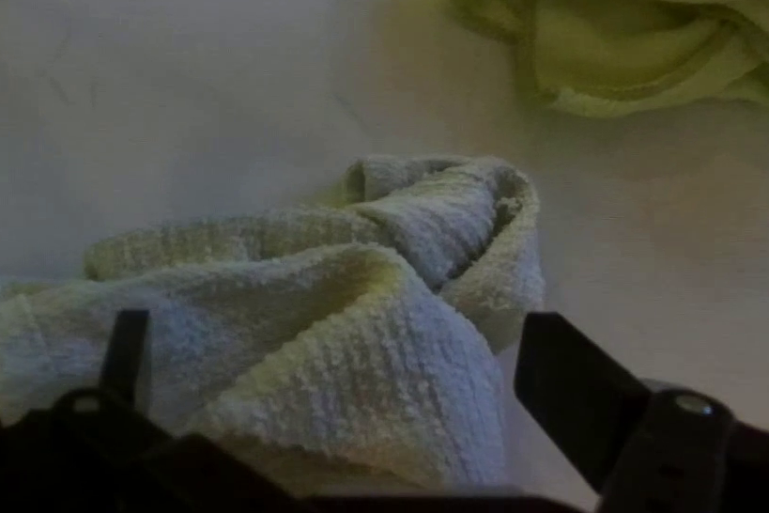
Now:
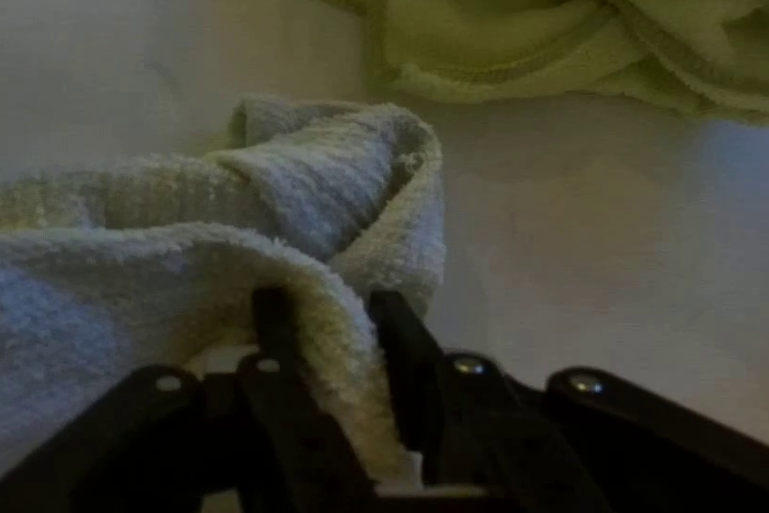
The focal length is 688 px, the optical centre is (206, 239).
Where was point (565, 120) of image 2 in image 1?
[689, 124]
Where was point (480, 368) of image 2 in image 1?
on the gripper
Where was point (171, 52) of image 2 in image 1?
[353, 87]
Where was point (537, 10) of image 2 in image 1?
[667, 32]
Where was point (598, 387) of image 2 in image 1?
on the gripper
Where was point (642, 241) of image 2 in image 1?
[761, 226]
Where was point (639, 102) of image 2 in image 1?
[751, 104]
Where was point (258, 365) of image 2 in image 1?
on the gripper
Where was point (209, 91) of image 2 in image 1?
[387, 119]
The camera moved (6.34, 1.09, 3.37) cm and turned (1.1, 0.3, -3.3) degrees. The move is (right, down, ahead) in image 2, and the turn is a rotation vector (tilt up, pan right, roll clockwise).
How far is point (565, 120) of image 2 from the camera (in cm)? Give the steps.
In image 1: (689, 124)
Lens distortion: small
With the camera's turn undone = (689, 124) rotated by (-1.1, -0.3, 3.3) degrees = (688, 166)
Shift in x = 688 - 565 = 123 px
Pixels from centre = 688 - 206 = 482 px
Depth = (focal length * move right - pixels from centre * move ahead) / shift = (688 * 6.34 - 482 * 3.37) / 123 = (4361.92 - 1624.34) / 123 = 2737.58 / 123 = 22.3 cm
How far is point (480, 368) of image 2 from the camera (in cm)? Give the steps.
In image 1: it moves with the camera, so can't triangulate
Depth by eye: about 12.6 cm
